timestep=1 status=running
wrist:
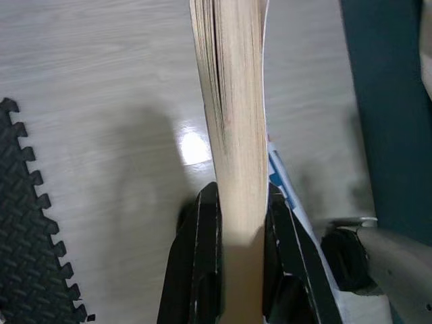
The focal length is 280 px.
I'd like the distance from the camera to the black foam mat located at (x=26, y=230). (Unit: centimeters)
59.0 centimetres
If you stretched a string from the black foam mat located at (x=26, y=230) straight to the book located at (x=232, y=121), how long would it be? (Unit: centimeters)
67.5 centimetres
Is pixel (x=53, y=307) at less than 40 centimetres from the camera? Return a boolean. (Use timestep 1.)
false
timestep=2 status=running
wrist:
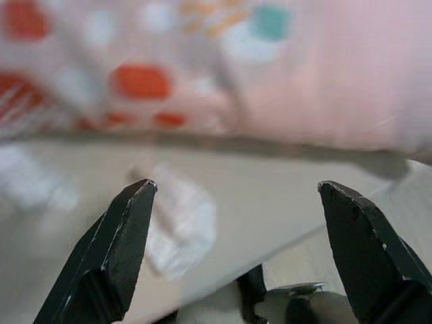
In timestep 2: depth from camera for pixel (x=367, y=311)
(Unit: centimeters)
7.6 centimetres
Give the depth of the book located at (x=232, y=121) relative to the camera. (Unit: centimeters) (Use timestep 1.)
8.2 centimetres
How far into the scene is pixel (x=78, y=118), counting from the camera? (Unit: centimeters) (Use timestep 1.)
63.2 centimetres
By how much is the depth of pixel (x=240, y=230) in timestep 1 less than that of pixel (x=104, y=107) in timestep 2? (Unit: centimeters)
14.4 centimetres
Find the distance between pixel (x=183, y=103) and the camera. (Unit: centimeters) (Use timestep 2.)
21.8 centimetres
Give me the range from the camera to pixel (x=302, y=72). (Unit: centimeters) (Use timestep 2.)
21.1 centimetres
